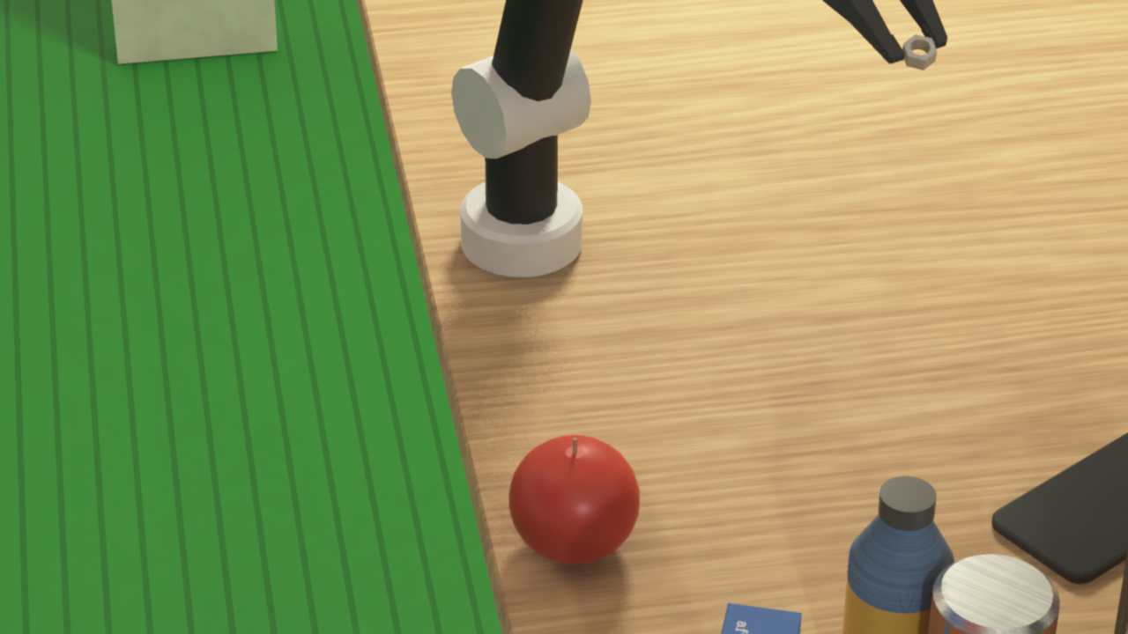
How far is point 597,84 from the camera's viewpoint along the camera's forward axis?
2.106 metres

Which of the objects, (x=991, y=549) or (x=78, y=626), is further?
(x=78, y=626)

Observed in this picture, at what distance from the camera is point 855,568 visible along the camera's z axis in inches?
59.51

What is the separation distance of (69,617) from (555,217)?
0.981 metres

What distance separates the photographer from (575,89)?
184.8 cm

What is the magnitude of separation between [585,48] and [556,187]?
0.274 metres

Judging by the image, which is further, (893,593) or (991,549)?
(991,549)

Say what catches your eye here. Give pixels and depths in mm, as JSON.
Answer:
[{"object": "nut", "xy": [919, 59], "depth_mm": 1490}]

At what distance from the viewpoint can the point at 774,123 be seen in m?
2.064

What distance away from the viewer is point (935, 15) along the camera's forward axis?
150.6 cm

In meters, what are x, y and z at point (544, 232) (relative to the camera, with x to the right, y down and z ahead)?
(-0.013, -0.056, 1.887)

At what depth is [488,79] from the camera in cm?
182.4

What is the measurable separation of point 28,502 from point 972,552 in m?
1.387

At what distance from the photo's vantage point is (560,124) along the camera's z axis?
1855 millimetres

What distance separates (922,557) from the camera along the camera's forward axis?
1496mm

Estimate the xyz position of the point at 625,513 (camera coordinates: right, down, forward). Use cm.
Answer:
(3.6, 11.5, 163.8)

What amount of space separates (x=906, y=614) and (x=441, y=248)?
0.543m

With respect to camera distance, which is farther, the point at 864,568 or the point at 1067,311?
the point at 1067,311
